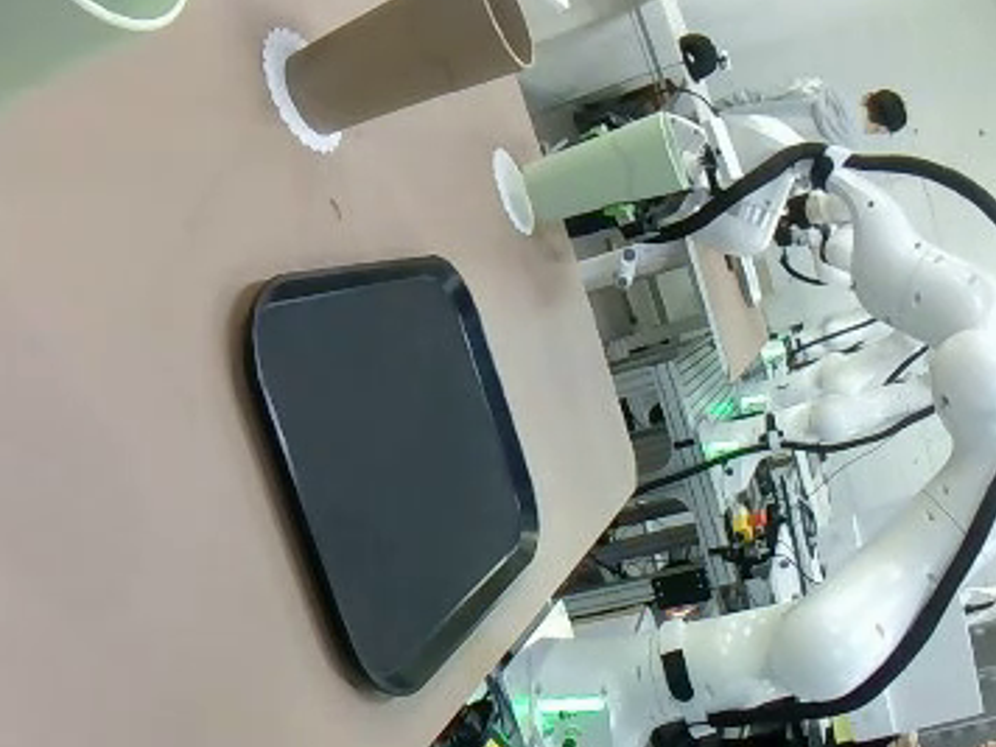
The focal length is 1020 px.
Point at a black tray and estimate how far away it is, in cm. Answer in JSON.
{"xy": [370, 359], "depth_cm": 67.6}
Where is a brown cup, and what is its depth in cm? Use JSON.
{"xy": [443, 37], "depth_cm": 59.9}
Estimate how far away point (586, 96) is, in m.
4.188
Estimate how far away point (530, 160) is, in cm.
113.9
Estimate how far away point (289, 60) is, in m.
0.654
